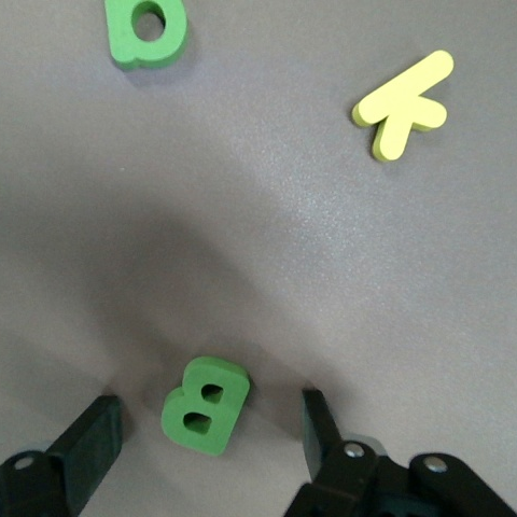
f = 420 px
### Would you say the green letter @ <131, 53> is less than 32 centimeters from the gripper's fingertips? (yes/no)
Yes

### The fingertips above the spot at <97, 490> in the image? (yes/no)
Yes

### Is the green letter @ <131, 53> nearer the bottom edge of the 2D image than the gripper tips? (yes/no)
No

